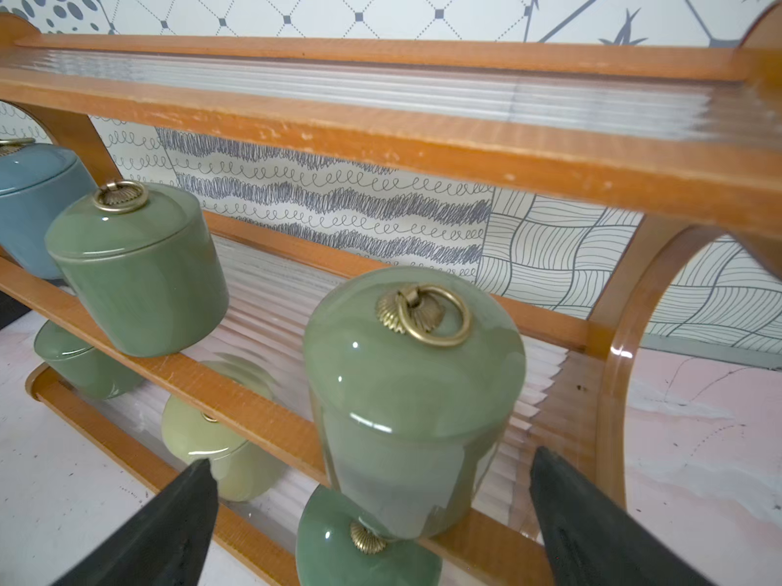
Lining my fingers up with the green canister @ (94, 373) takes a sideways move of 272mm to the left.
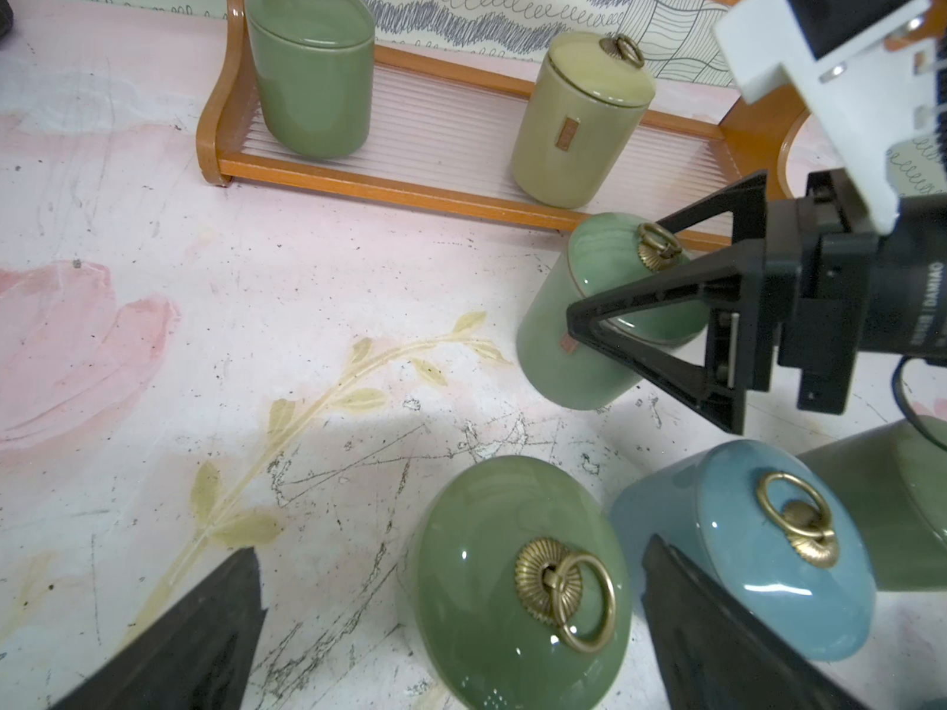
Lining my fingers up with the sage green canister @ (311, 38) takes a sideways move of 81mm to the left.
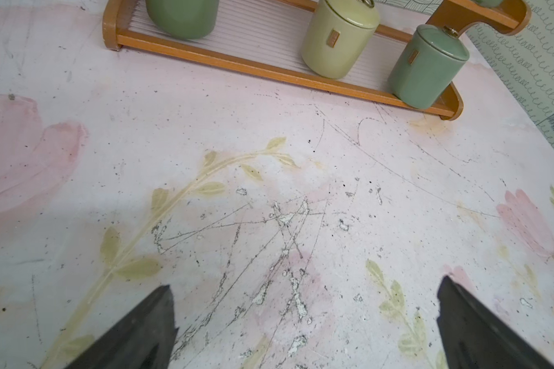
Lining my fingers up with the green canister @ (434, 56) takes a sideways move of 164mm to the right.
